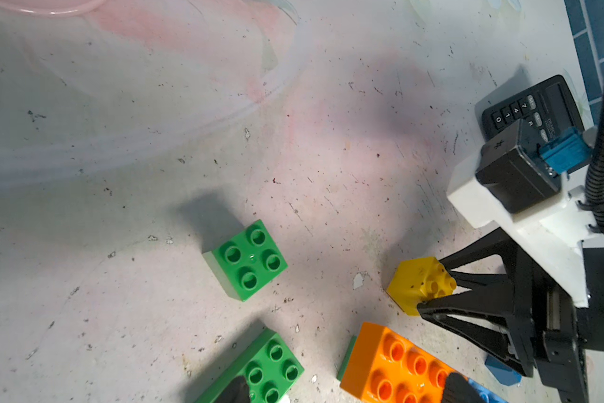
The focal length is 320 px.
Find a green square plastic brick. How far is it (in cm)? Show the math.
Position in the image: (248, 262)
Edge pixels: (232, 238), (262, 286)
Span in the image = √((262 − 232)² + (286 − 238)²) = 57 px
Physical span ≈ 3.0 cm
Distance = focal length × physical span ÷ span in the image = 320 × 3.0 ÷ 57 = 16.8 cm
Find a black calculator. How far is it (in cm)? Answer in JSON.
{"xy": [543, 104], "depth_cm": 40.7}
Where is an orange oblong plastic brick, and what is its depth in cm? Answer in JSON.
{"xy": [393, 376], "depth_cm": 14.8}
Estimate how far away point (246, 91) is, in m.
0.232
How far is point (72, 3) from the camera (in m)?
0.181
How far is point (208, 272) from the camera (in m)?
0.201
